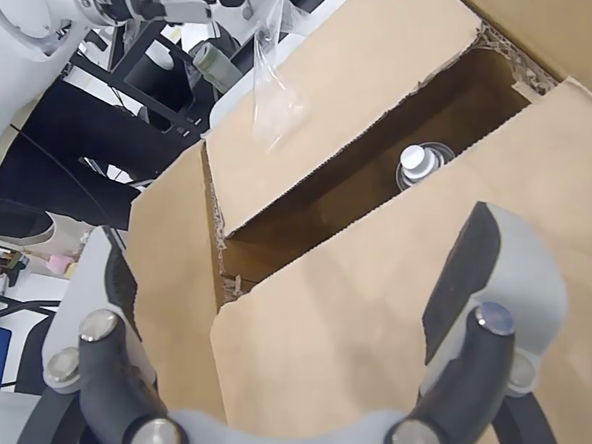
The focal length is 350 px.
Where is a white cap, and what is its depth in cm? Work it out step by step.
Location: (418, 160)
Endpoints: (402, 168), (435, 152)
Apparent size = sqrt((435 - 402)^2 + (168 - 152)^2) = 37 px
True size: about 2.4 cm
Depth = focal length * true size / apparent size = 350 * 2.4 / 37 = 22.7 cm
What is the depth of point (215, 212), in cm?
29.3
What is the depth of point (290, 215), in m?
0.368
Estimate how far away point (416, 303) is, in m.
0.151
